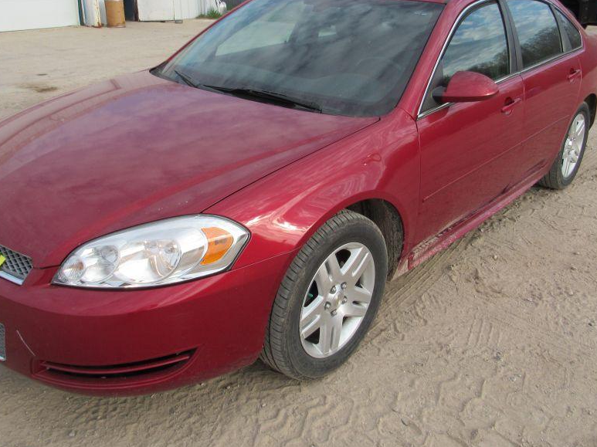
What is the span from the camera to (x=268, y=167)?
2.32 m

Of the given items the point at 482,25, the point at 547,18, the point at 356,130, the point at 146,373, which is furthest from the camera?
the point at 547,18

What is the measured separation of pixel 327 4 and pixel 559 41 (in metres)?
1.84

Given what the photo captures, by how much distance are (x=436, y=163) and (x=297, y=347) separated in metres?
1.15

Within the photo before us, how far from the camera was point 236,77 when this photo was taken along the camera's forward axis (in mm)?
3183

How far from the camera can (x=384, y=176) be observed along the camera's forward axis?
8.49ft

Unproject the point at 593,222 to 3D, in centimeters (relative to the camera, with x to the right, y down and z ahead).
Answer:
(212, -1, 431)

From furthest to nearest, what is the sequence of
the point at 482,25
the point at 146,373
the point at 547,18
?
the point at 547,18
the point at 482,25
the point at 146,373

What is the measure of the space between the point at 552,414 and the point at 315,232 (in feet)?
4.12

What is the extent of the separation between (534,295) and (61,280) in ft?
8.31

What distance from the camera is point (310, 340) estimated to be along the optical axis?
2605mm

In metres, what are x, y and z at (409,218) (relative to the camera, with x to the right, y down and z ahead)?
(0.53, -0.03, 2.85)

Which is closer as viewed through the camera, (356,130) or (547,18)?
(356,130)

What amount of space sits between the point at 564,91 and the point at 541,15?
1.78 feet

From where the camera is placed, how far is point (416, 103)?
280 cm

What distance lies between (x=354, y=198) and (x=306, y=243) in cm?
30

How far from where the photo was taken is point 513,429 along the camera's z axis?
7.99ft

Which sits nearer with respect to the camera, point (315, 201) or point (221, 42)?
point (315, 201)

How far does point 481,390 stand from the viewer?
2650mm

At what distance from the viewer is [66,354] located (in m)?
2.05

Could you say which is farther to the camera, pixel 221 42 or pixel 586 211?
pixel 586 211

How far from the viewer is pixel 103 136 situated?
2.68 metres

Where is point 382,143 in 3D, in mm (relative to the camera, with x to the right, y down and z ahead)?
(368, -352, 2603)
